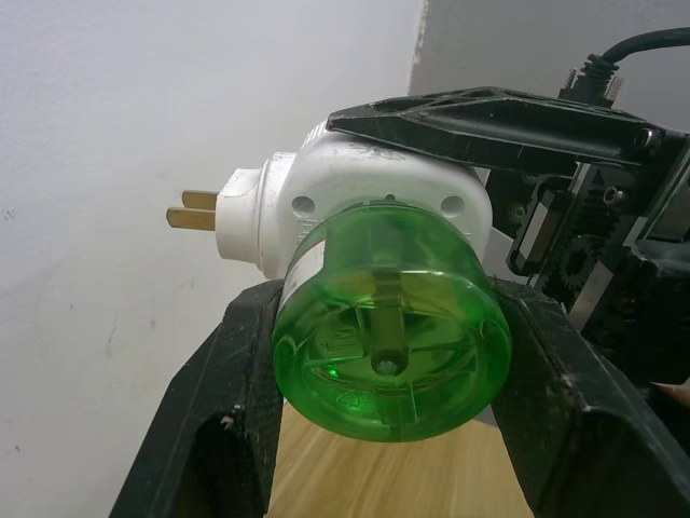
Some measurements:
**Question:** If I'm looking through this camera, how far away is the green translucent liquid bottle near <388, 325> in cm?
**Answer:** About 6.9 centimetres from the camera.

**Question:** How far from the camera would you say the spot at <450, 317> is in cm?
**Answer:** Somewhere near 6.8 centimetres.

**Question:** What distance is the spot at <576, 316> from the camera at in cm?
**Answer:** Looks like 11.1 centimetres.

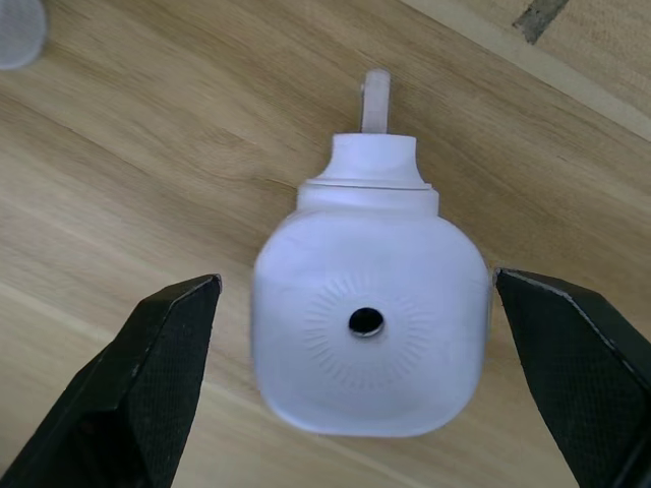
**Question:** If I'm looking through this camera, how far away is the white mosquito repellent heater near <371, 325> in cm?
**Answer:** About 8.8 centimetres from the camera.

**Question:** How far from the camera would you say the spot at <311, 57> is in cm?
**Answer:** Somewhere near 11.4 centimetres.

**Question:** What distance is the spot at <342, 379> from the camera at in cm?
**Answer:** Looks like 8.7 centimetres.

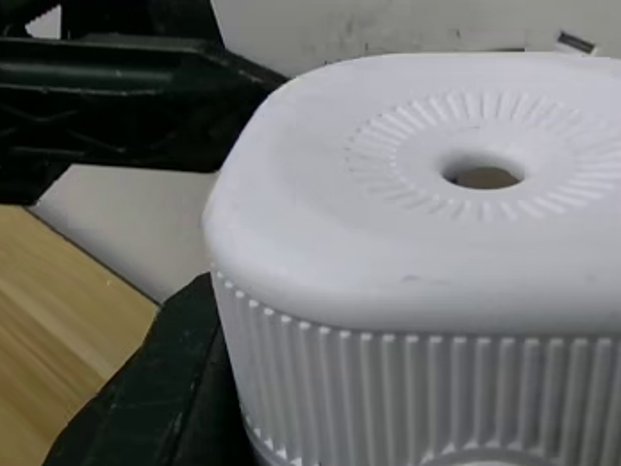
**Question:** If I'm looking through this camera, how far away is the mosquito repellent heater near <495, 309> in cm?
**Answer:** About 5.5 centimetres from the camera.

**Question:** How far from the camera would you say the spot at <334, 238> is in cm?
**Answer:** Somewhere near 6.1 centimetres.

**Question:** What distance is the spot at <491, 432> from the camera at in cm?
**Answer:** Looks like 6.0 centimetres.

